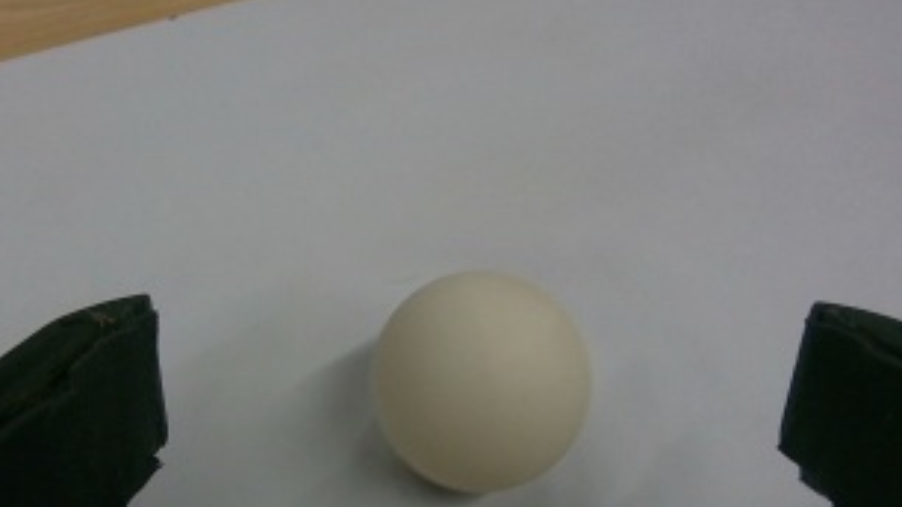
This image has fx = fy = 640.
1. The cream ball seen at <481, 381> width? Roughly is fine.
about 4 centimetres
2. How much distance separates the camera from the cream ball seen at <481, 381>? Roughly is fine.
about 10 centimetres
